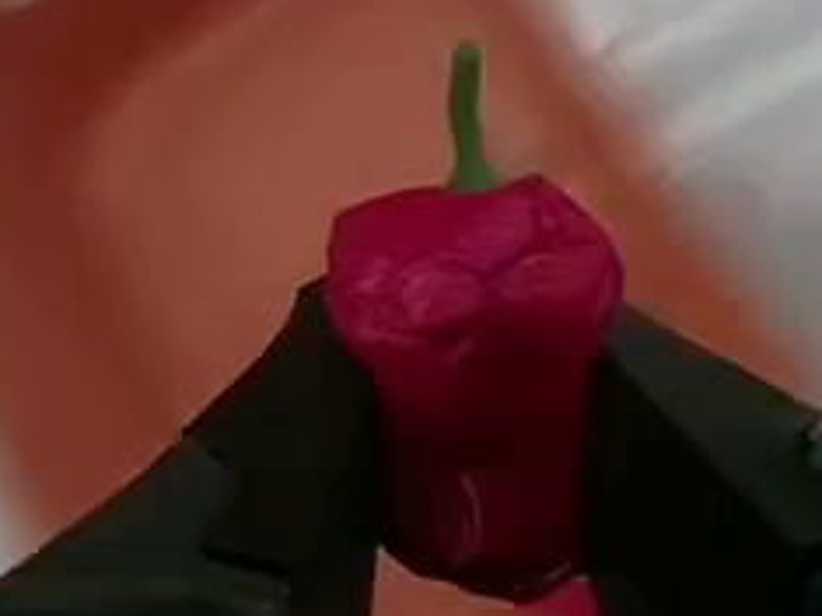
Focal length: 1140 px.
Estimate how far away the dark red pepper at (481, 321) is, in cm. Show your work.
Physical span ≈ 2.2 cm
Endpoints: (324, 296), (600, 341)
Span in pixels = √((600 - 324)² + (341 - 296)²) = 280 px
Depth = focal length · physical span / span in pixels = 1140 · 2.2 / 280 = 9.0 cm
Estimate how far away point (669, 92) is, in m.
0.263
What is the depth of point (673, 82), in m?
0.263
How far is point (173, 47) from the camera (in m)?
0.287
